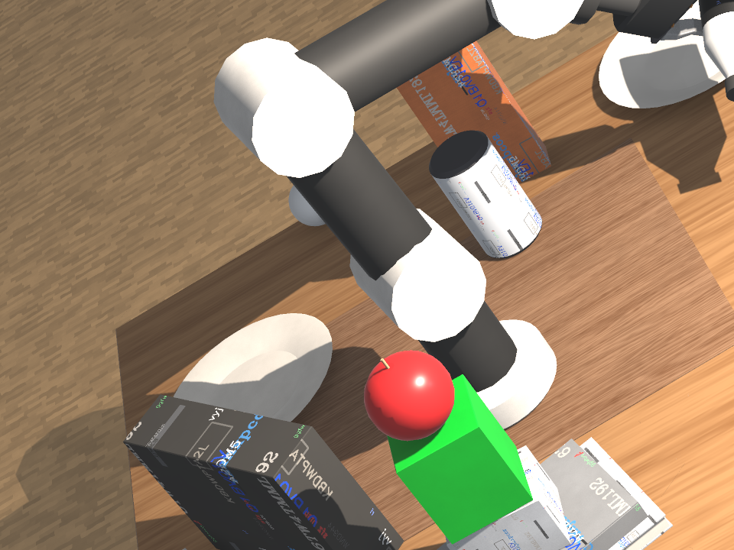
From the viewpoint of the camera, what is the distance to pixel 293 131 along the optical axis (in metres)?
1.911

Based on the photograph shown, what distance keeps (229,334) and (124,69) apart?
2277 mm

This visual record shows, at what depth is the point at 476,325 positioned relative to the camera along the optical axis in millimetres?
2077

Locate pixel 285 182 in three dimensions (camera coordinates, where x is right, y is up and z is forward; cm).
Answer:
(-14.2, 16.2, 401.3)

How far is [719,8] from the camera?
6.768ft

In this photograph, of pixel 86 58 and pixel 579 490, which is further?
pixel 86 58

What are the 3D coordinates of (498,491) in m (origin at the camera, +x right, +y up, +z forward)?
(0.107, -0.175, 1.866)

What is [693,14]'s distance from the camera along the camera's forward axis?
242.6 centimetres

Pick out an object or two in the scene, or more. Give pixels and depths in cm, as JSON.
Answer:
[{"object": "plate", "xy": [264, 367], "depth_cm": 238.2}]

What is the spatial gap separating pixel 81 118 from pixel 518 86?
1.135 metres

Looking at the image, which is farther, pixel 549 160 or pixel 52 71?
pixel 52 71

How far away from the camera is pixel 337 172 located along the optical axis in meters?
1.959

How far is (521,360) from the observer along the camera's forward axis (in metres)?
2.111

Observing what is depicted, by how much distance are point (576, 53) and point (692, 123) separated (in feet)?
5.012

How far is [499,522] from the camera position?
188.5 cm

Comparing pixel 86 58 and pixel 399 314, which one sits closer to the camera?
pixel 399 314

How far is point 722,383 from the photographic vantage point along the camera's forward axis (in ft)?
6.560

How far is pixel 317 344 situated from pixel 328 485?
0.359m
